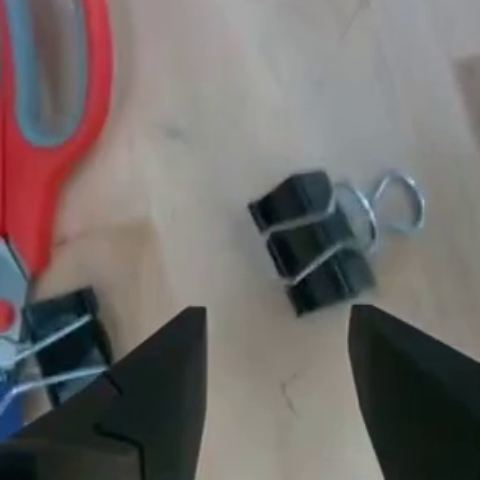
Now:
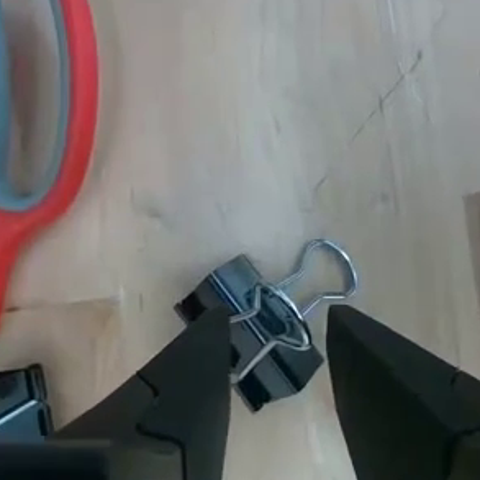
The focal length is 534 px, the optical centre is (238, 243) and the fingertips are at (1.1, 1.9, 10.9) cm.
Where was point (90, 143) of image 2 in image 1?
[110, 78]
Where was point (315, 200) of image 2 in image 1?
[316, 94]
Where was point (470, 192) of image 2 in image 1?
[456, 56]
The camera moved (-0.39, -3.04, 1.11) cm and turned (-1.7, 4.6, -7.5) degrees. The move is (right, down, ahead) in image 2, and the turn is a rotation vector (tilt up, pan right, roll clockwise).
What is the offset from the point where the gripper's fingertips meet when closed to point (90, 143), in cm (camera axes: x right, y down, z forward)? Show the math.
In image 1: (110, 78)
Lens distortion: small
Corrected for the turn = (110, 78) rotated by (1.7, -4.6, 7.5) degrees = (87, 38)
Disparity in y = 38 - 143 = -105 px
Pixels from centre = 38 - 243 = -205 px
Depth = (focal length * move down - pixels from centre * move ahead) / disparity = (534 * (-3.04) - (-205) * 1.11) / (-105) = (-1623.36 - (-227.55)) / (-105) = -1395.81 / (-105) = 13.3 cm
Right of the camera = (x - centre x) * depth / focal length = (90 - 238) * 13.3 / 534 = -3.7 cm
Down from the camera = (y - centre y) * depth / focal length = (143 - 243) * 13.3 / 534 = -2.5 cm
Offset = (right, down, depth) - fingertips = (-3.7, -2.5, 13.3) - (1.1, 1.9, 10.9) = (-4.8, -4.4, 2.4) cm
Between the fingers? no
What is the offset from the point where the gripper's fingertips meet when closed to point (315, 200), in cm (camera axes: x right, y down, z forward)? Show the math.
In image 1: (316, 94)
Lens distortion: small
Corrected for the turn = (316, 94) rotated by (1.7, -4.6, 7.5) degrees = (293, 87)
Disparity in y = 87 - 200 = -113 px
Pixels from centre = 87 - 243 = -156 px
Depth = (focal length * move down - pixels from centre * move ahead) / disparity = (534 * (-3.04) - (-156) * 1.11) / (-113) = (-1623.36 - (-173.16)) / (-113) = -1450.2 / (-113) = 12.8 cm
Right of the camera = (x - centre x) * depth / focal length = (315 - 238) * 12.8 / 534 = 1.8 cm
Down from the camera = (y - centre y) * depth / focal length = (200 - 243) * 12.8 / 534 = -1.0 cm
Offset = (right, down, depth) - fingertips = (1.8, -1.0, 12.8) - (1.1, 1.9, 10.9) = (0.7, -2.9, 1.9) cm
Between the fingers? no
